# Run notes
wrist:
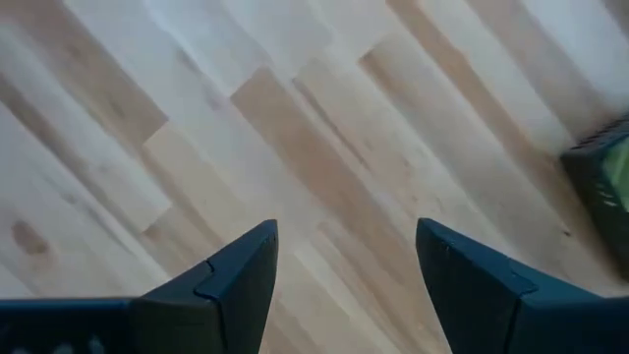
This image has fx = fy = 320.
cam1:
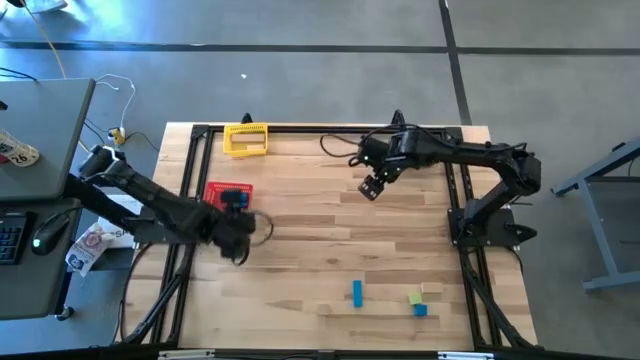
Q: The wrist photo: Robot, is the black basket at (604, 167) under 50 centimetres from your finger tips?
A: Yes.
